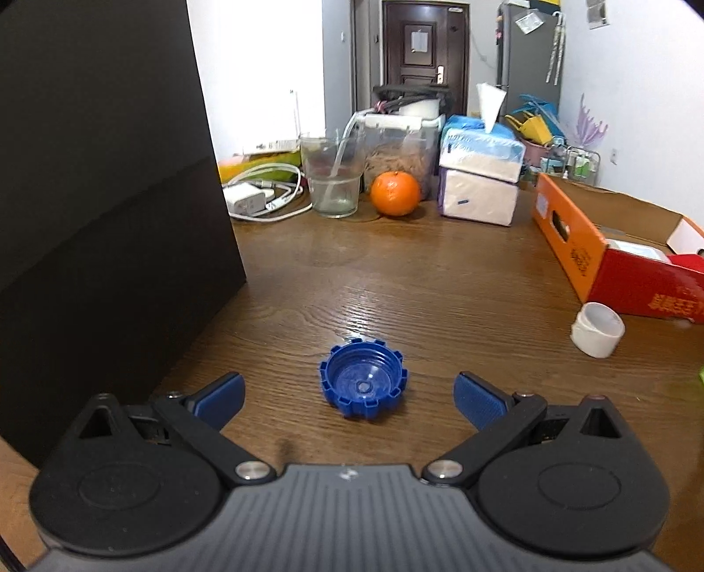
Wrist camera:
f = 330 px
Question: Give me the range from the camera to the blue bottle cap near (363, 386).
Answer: 20 centimetres.

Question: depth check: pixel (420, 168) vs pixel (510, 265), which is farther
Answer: Pixel (420, 168).

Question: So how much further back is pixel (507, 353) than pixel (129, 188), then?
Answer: 7 centimetres.

